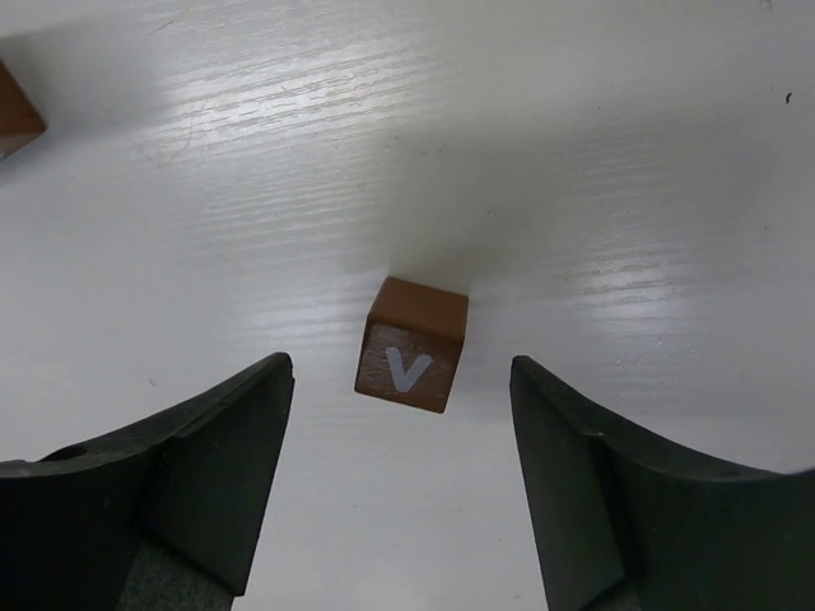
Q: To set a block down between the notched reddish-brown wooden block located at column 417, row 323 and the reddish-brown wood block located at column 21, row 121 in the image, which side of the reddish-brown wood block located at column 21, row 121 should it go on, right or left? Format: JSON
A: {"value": "right"}
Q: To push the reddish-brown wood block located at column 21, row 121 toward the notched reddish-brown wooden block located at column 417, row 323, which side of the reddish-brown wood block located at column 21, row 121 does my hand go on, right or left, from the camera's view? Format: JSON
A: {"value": "left"}
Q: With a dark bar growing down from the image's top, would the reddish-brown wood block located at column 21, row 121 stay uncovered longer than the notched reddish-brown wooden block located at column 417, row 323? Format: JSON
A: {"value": "no"}
